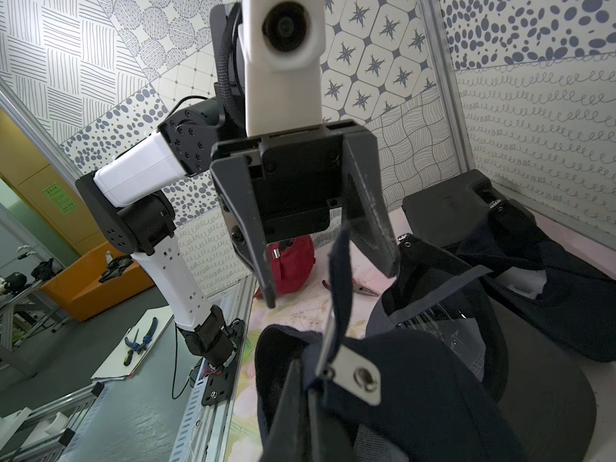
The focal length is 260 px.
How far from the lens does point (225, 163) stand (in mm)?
140

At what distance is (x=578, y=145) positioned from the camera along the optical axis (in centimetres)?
43.4

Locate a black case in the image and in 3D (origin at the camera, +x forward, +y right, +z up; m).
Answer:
(452, 200), at (0.588, 0.324, 0.064)

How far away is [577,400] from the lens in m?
0.284

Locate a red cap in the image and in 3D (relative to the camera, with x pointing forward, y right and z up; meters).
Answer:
(292, 260), at (0.632, -0.038, -0.065)

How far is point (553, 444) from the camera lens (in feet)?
0.917

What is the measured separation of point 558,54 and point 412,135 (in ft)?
1.170

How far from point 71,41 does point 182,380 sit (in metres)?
0.809

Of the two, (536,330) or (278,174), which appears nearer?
(278,174)

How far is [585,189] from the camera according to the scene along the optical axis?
0.457m

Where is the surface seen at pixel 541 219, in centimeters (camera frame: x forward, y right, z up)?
(52.3, 46.3, 2.2)

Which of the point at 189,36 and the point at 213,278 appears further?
the point at 213,278

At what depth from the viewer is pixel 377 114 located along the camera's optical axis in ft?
2.346

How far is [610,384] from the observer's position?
304 mm

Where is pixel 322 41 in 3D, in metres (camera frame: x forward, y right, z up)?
(0.121, 0.007, 0.084)

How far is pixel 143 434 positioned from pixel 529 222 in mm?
868

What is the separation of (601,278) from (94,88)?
1.063 metres

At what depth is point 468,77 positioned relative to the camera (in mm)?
617

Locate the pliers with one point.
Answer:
(355, 289)

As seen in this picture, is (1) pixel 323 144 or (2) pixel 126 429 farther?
(2) pixel 126 429
